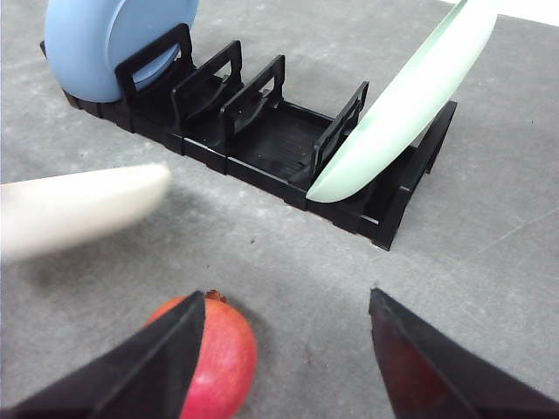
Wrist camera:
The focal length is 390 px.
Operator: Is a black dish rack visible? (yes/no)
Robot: yes
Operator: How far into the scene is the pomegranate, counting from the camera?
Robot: 22.1 cm
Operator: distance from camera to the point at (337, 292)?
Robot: 31.7 cm
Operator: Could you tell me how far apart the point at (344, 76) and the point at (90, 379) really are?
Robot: 48.3 cm
